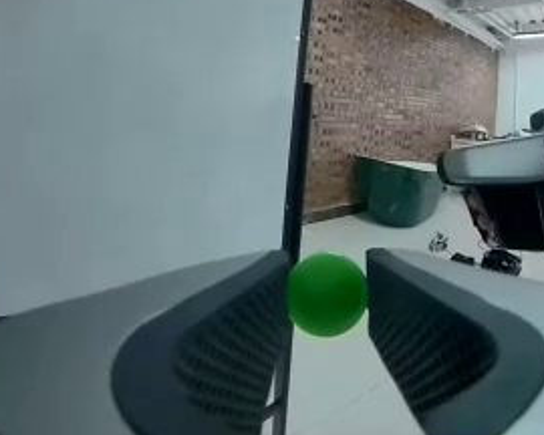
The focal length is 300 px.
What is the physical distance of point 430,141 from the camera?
3.716 metres

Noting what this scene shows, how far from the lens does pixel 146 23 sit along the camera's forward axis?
351 millimetres

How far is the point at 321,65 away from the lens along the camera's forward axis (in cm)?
260.3

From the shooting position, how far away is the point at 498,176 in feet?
0.596

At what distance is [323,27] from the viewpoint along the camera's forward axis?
2.459 metres

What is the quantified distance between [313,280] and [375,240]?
288.5 centimetres

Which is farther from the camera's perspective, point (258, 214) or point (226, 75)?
point (258, 214)

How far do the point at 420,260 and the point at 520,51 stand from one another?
576.2 centimetres

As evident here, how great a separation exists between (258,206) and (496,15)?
5.307 metres

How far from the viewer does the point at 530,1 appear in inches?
93.86

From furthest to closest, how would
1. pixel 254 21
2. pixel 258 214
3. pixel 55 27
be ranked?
1. pixel 258 214
2. pixel 254 21
3. pixel 55 27

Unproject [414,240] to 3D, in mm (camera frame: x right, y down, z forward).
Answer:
(1322, 284, 2821)

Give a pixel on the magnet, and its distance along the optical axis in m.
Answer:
(329, 293), 0.119 m

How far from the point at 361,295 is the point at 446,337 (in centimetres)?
4.6

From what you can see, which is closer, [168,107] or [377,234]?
[168,107]

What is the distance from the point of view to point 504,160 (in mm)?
176

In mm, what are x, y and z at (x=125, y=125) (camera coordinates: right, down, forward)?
(-202, -111, 395)

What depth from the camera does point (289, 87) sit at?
54.3cm
